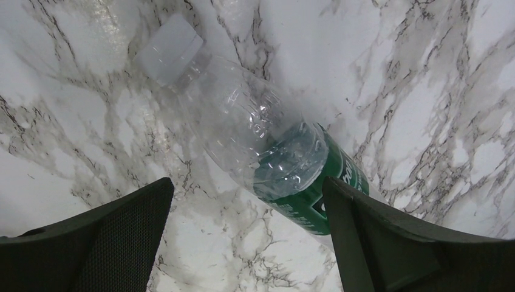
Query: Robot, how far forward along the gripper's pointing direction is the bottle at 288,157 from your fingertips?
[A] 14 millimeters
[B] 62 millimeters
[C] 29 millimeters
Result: A
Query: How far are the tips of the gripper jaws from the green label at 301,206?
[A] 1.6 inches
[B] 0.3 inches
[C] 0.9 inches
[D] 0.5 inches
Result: A
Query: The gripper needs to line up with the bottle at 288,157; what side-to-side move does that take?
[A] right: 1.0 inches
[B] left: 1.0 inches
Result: A
